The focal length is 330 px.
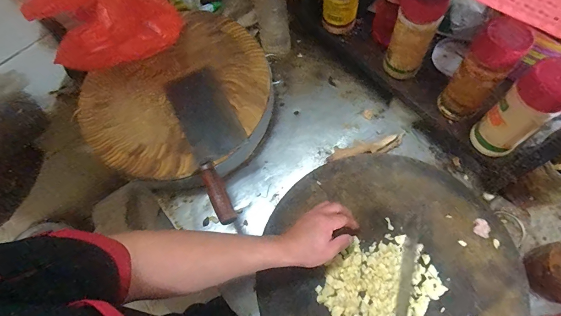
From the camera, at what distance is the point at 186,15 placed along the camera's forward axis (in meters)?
0.730

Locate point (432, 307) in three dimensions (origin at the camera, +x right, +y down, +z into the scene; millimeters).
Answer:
(231, 226, 498)

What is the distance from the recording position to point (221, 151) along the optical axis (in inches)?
22.79

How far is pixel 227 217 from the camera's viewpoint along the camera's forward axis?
52.2 centimetres

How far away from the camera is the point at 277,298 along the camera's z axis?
20.32 inches

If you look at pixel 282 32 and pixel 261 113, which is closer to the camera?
pixel 261 113

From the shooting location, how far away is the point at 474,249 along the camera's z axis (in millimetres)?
518

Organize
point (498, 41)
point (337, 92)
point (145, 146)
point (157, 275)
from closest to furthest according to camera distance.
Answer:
point (157, 275), point (498, 41), point (145, 146), point (337, 92)

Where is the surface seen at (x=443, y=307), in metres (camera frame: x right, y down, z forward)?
(0.246, 0.225, 0.495)

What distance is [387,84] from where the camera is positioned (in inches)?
26.65

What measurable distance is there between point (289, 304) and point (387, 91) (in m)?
0.451

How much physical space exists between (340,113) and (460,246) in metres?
0.322

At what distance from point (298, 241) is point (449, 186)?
0.284 metres

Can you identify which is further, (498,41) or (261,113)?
(261,113)

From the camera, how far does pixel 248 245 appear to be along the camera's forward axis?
1.449 ft

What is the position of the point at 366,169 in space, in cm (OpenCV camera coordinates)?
(15.4, 2.1, 58.4)

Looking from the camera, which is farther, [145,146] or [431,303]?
[145,146]

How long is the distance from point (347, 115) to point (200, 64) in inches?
12.49

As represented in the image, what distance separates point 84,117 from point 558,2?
0.725m

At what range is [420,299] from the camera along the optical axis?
49.5 centimetres

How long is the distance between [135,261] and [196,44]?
48.1cm

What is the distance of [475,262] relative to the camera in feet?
1.683

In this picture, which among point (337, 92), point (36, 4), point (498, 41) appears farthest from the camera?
point (337, 92)
